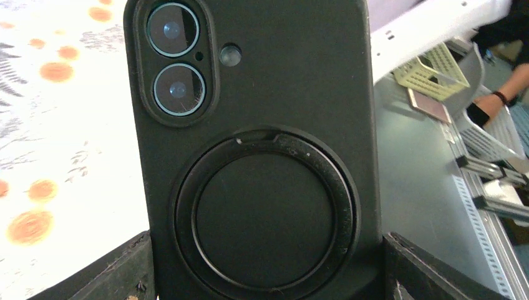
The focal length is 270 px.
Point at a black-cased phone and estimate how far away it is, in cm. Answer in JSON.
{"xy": [250, 68], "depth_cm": 7.9}
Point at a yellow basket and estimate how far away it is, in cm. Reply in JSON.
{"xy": [438, 80], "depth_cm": 76.2}
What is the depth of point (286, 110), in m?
0.080
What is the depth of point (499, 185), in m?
0.730
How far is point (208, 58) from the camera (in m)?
0.079
